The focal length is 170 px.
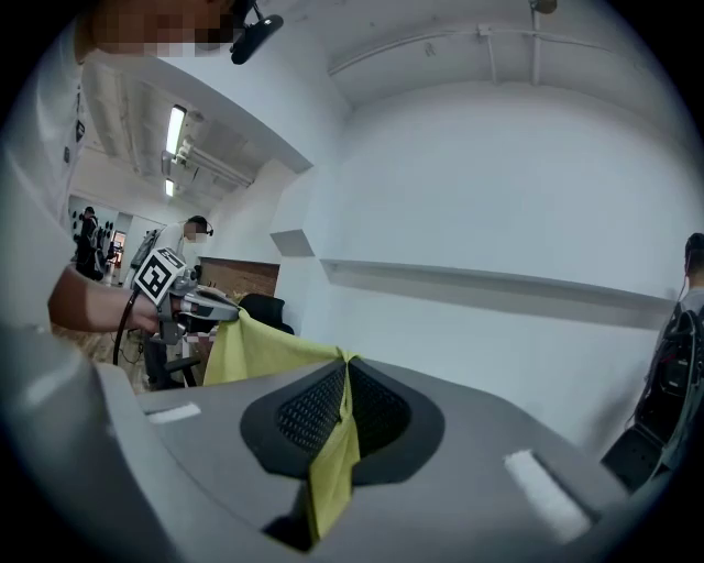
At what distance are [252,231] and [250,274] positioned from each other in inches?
22.59

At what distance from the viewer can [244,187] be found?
8.699ft

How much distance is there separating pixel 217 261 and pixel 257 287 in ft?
7.87

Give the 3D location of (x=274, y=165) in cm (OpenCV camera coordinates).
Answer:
(-117.6, -171.7, 212.0)

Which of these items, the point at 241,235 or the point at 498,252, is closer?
the point at 498,252

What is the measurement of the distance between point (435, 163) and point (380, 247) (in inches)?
23.46

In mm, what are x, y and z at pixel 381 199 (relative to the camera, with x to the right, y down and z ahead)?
(177, -464, 923)

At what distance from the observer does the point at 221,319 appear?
249mm

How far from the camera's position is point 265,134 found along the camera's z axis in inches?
31.63

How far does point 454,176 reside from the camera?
0.70 metres

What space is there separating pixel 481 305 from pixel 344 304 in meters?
0.81

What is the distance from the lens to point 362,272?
1094 mm

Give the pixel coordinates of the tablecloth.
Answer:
(333, 463)

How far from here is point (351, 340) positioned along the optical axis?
103.9 centimetres

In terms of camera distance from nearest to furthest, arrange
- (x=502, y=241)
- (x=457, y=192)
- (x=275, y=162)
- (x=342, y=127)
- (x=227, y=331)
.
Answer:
(x=227, y=331)
(x=502, y=241)
(x=457, y=192)
(x=342, y=127)
(x=275, y=162)

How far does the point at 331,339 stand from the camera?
1.12 meters

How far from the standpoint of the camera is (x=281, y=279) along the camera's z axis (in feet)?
4.13

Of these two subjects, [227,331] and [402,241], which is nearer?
[227,331]
